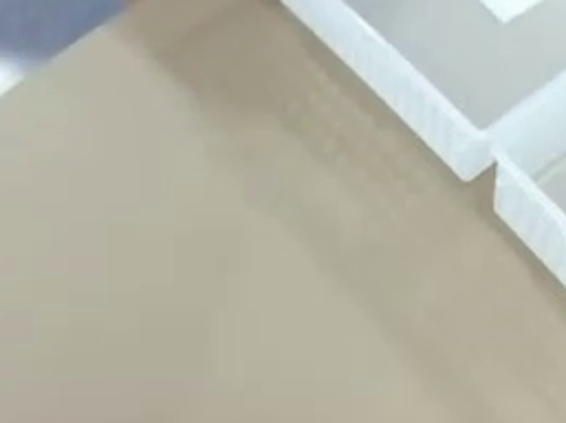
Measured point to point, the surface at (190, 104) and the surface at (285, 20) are nine centimetres apart.
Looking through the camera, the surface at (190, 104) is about fifty-three centimetres away.
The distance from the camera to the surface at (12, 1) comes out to one hundred eighty-five centimetres.
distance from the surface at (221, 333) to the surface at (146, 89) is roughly eighteen centimetres
